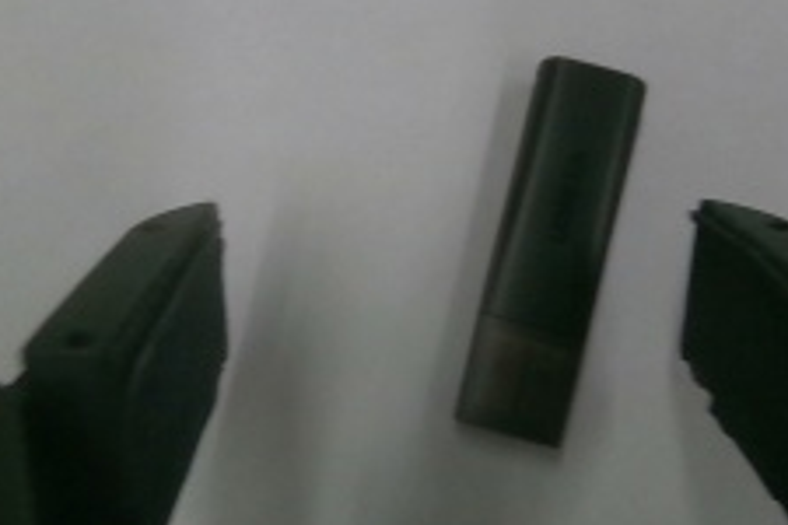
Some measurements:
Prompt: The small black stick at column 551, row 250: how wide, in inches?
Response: 0.7 in

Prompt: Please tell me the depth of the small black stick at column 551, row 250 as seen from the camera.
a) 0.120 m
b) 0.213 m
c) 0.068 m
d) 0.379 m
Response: a

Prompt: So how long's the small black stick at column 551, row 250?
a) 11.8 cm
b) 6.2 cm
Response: b

